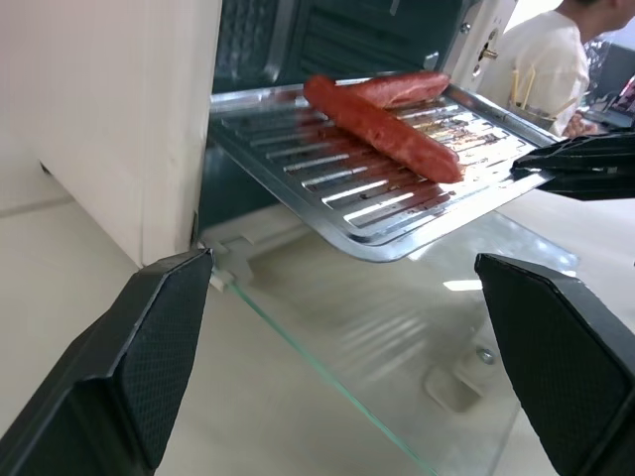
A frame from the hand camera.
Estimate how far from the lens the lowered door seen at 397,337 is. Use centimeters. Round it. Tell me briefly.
Depth: 23 cm.
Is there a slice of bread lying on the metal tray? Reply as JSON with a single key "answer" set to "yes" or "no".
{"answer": "no"}
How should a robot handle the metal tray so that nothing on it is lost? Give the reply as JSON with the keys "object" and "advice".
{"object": "metal tray", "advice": "Grip it firmly by the rim, keep it level and move it slowly so the food doesn't roll off, and treat it as hot."}
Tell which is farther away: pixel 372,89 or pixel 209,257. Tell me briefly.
pixel 372,89
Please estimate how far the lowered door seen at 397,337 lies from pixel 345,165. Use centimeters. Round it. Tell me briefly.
Just about 10 cm.
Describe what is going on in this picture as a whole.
A ridged metal tray carrying two reddish sausages is held by a black gripper at the opening of a small oven-like appliance. A clear glass door is folded down below the tray, over a pale surface. In the background at the upper right, a person in a light-coloured top is partly visible.
